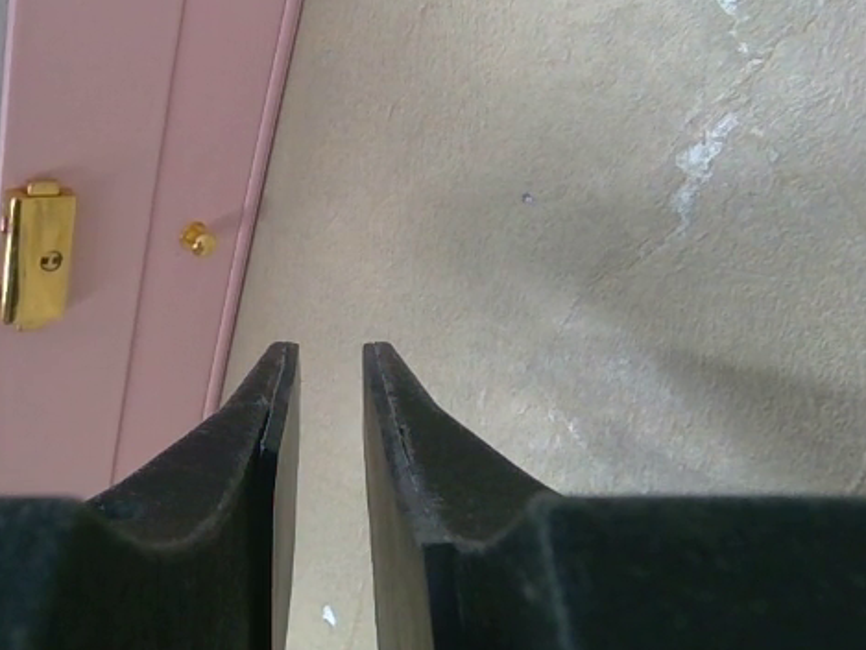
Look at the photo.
### fingertips to the gold latch at <43, 205>, forward component along the gripper's axis only? Answer in a sentence.
The fingertips would draw even with the gold latch at <43, 205> after a forward move of 4.6cm.

### Which way is the gold latch at <43, 205>, left or right of the gripper jaws? Answer in a sentence.
To grasp the gold latch at <43, 205>, the jaws have to slide left.

